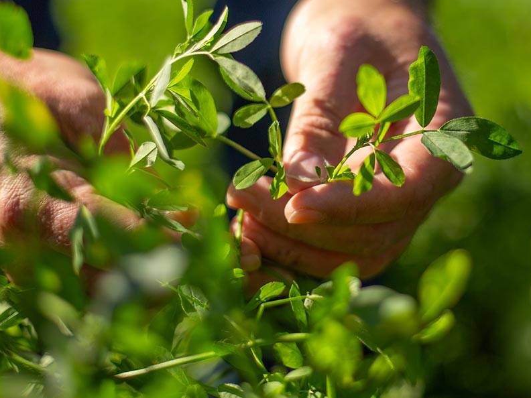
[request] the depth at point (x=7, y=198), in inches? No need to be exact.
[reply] 25in
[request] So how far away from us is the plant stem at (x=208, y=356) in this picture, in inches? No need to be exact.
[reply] 19in
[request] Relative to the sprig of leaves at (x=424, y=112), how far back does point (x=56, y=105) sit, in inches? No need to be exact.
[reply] 5in
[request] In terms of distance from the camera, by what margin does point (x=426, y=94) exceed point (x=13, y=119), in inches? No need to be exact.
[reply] 4in
